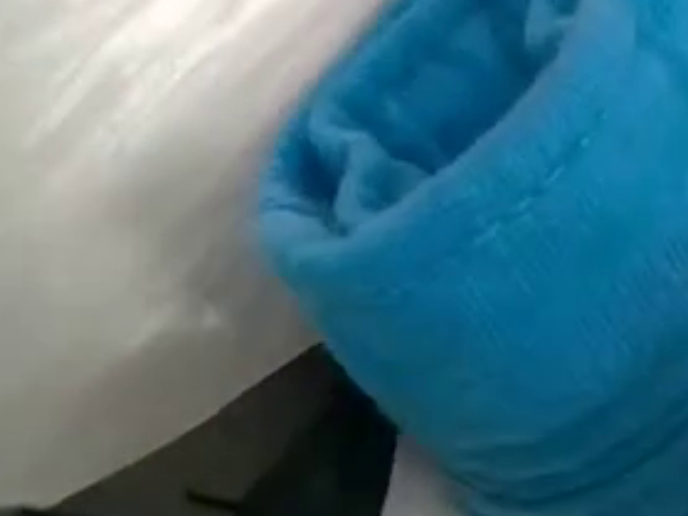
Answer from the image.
> Now find how far point (109, 151) is from point (77, 334). Measure in cm. No need to be exact.
2
> Distance of point (225, 302) from camera < 20 centimeters?
yep
> How far is point (40, 233) from me, looking through this camera (cm)? No need to be exact.
9
> I'd like the distance from the camera to point (109, 151). Measure in cm. No need to be exact.
9
> What's the range from the camera to point (568, 144) (cm)? No need to be exact.
7
> Tell me the distance from the viewpoint to point (77, 334). Measure in cm. No need to be exact.
9
